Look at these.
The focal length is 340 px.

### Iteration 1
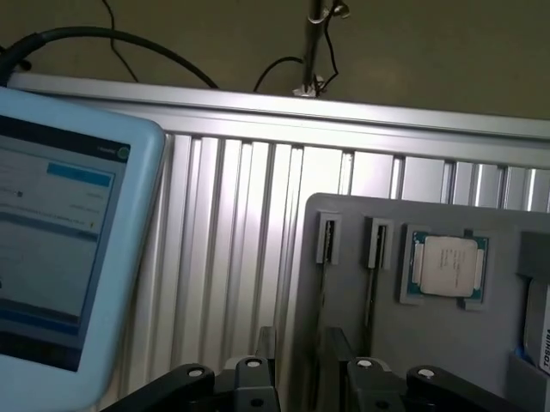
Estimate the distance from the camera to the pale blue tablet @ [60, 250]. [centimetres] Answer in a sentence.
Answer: The z-distance from the camera to the pale blue tablet @ [60, 250] is 23.8 cm.

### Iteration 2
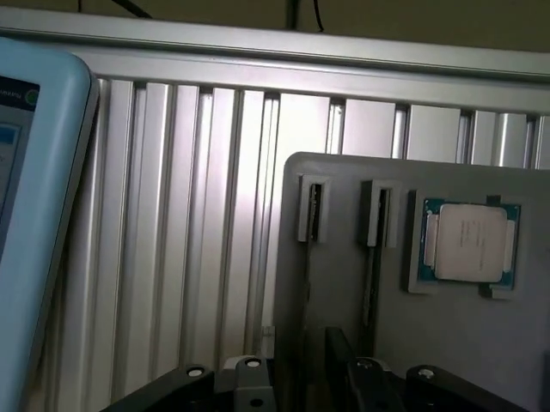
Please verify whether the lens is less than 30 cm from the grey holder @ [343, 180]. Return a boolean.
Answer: true
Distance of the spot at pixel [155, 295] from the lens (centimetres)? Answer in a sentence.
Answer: From where the picture was taken, the spot at pixel [155, 295] is about 20.5 cm away.
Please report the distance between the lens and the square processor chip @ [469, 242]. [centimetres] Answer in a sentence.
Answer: The estimated depth of the square processor chip @ [469, 242] from the camera is 18.2 cm.

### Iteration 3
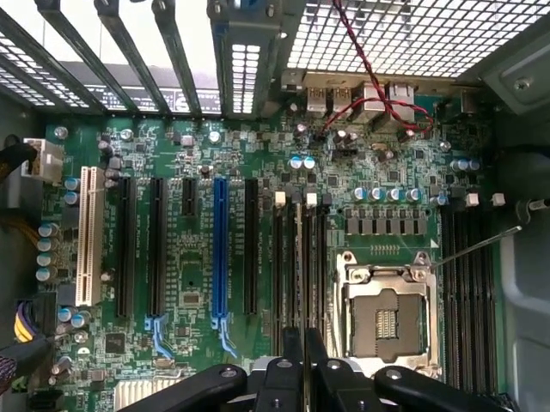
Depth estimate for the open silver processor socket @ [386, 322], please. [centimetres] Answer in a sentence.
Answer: The range from the camera to the open silver processor socket @ [386, 322] is 23.6 cm.
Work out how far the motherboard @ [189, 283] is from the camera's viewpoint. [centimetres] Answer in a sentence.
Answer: Seen from the camera, the motherboard @ [189, 283] lies at a depth of 22.4 cm.

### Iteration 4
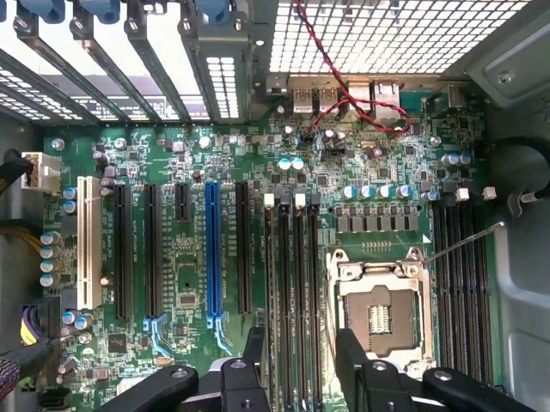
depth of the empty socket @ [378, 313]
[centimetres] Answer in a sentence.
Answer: In camera coordinates, the empty socket @ [378, 313] has a depth of 24.1 cm.
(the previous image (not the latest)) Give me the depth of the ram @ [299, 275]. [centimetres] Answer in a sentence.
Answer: The distance between the lens and the ram @ [299, 275] is 23.0 cm.

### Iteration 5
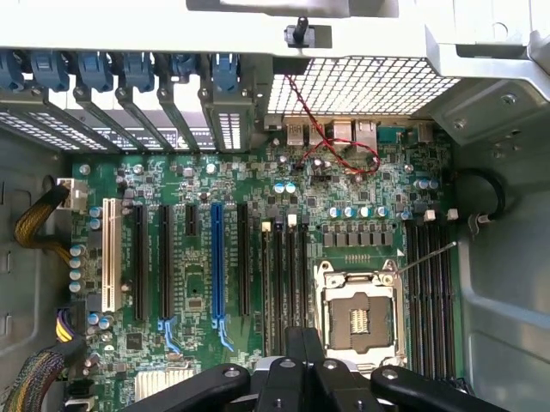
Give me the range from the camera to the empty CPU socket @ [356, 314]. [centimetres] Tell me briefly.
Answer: The empty CPU socket @ [356, 314] sits 28.1 cm from the camera.
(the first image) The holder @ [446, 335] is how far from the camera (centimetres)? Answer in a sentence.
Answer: From where the picture was taken, the holder @ [446, 335] is about 25.2 cm away.
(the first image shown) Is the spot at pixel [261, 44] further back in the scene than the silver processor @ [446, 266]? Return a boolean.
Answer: true

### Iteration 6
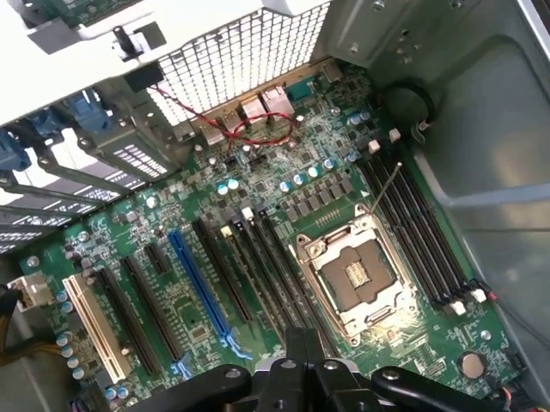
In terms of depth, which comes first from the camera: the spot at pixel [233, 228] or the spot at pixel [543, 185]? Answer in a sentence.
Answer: Weighing the spot at pixel [233, 228] against the spot at pixel [543, 185] for camera distance, the nearer is the spot at pixel [543, 185].
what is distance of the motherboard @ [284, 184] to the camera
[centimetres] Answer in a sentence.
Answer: The distance from the camera to the motherboard @ [284, 184] is 27.1 cm.
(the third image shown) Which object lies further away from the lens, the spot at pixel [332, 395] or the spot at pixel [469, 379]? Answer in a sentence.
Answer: Of the pair the spot at pixel [332, 395] and the spot at pixel [469, 379], the one farther out is the spot at pixel [469, 379].
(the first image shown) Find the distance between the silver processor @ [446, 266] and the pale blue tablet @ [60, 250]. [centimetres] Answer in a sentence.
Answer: The distance of the silver processor @ [446, 266] from the pale blue tablet @ [60, 250] is about 27.4 cm.
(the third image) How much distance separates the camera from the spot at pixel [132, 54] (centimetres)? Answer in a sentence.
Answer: The z-distance from the camera to the spot at pixel [132, 54] is 15.1 cm.
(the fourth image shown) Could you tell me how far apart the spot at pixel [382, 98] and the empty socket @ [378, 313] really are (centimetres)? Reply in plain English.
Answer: Straight-line distance, the spot at pixel [382, 98] to the empty socket @ [378, 313]: 14.9 cm.
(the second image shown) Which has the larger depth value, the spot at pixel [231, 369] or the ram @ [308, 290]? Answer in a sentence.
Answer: Of the spot at pixel [231, 369] and the ram @ [308, 290], the more distant from the viewpoint is the ram @ [308, 290].
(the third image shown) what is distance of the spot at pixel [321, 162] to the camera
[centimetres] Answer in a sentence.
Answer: The camera sees the spot at pixel [321, 162] at a depth of 24.1 cm.
